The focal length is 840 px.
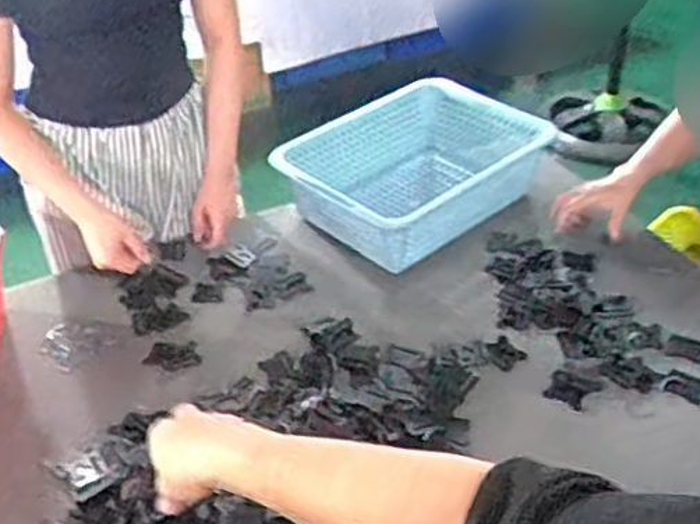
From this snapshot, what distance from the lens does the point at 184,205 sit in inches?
53.27

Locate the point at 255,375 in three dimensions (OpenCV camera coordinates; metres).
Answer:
(-0.128, 0.154, 1.142)

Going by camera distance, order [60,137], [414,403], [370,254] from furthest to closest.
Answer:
[370,254] > [60,137] > [414,403]

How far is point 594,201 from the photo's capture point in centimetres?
140.7

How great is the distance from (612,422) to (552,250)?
35.3cm

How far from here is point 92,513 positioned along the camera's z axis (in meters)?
0.954

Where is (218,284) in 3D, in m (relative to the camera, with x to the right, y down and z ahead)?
(-0.205, 0.036, 1.311)

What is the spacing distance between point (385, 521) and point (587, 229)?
3.383ft

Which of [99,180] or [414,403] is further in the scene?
[99,180]

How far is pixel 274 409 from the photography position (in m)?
1.073

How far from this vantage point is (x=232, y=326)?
48.83 inches

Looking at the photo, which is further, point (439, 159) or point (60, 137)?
point (439, 159)

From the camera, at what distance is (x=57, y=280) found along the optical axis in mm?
1365

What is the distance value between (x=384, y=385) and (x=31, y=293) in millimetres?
577

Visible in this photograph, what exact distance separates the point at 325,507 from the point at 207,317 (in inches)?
31.16

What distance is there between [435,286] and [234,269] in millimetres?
317

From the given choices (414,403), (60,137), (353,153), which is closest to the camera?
(414,403)

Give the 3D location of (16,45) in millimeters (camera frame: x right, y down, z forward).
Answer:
(-474, -308, 1184)

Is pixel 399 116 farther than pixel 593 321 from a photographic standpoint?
Yes

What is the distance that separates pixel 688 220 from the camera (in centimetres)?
151.0

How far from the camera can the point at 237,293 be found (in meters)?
1.293

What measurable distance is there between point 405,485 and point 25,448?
0.719 m

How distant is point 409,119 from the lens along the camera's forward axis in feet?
5.188
